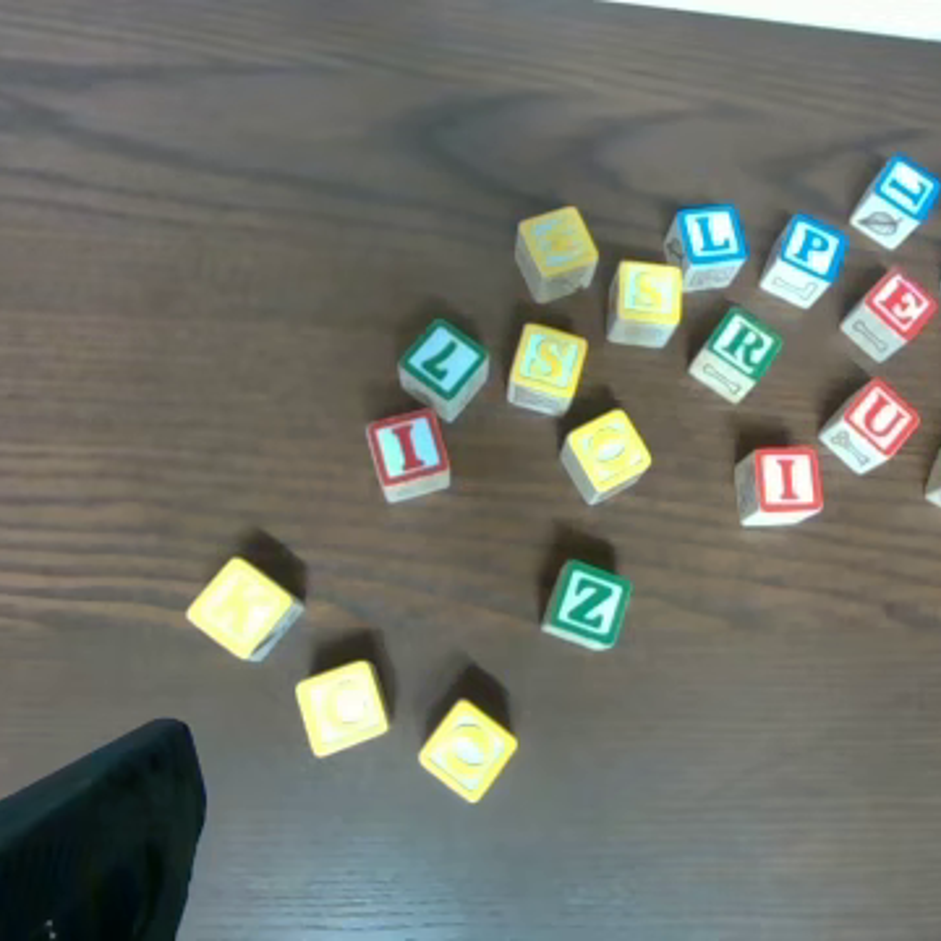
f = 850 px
Input: Is it a move to the right to line the TCP up with the blue-faced cube at (811,247)?
Output: yep
Input: Would the gripper have to move left or right to meet the block at (247,610)?
Output: The block at (247,610)? left.
Input: Quick check: fingertips to the blue-faced cube at (811,247), along the approach axis, how far? Roughly is fine.
Output: About 0.36 meters along the axis.
Input: Would the gripper have to move left or right to meet the yellow wooden cube at (341,704)?
Output: It's left for the yellow wooden cube at (341,704).
Input: I need the approach-axis distance from the fingertips to the block at (247,610). Roughly is fine.
Output: 0.21 meters or so.
Input: Estimate how far from the lens the yellow wooden cube at (341,704) is. Roughly is fine.
Output: The yellow wooden cube at (341,704) sits about 0.34 meters away.
